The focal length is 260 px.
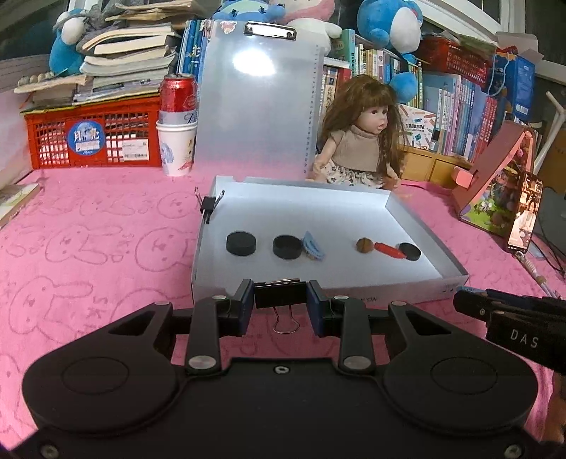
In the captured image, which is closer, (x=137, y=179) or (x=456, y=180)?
(x=137, y=179)

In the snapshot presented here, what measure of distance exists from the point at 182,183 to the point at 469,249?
20.31 inches

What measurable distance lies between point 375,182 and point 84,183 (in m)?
0.573

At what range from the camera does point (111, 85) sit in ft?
1.227

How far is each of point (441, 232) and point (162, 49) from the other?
23.81 inches

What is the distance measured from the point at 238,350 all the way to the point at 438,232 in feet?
1.289

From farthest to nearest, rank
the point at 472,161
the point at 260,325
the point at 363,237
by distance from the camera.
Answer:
the point at 472,161 → the point at 363,237 → the point at 260,325

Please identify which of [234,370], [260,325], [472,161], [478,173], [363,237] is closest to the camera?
[234,370]

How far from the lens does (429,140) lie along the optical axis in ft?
1.856

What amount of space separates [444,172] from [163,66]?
0.691m

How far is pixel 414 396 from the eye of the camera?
0.143 ft

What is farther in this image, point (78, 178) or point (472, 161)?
point (472, 161)

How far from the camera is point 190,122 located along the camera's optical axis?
1.353 feet

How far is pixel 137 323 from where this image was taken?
7.7 cm

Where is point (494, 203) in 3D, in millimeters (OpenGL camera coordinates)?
(454, 40, -428)

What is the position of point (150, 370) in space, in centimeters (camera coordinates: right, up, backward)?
(-3.2, -3.6, -5.2)

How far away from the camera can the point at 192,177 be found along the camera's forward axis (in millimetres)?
457

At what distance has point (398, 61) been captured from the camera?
51.7 cm

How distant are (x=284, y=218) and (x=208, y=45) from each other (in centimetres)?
35.7

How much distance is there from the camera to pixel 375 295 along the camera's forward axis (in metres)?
0.230

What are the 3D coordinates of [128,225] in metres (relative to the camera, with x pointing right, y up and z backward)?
(-0.198, -0.004, -0.302)

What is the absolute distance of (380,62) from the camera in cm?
51.4
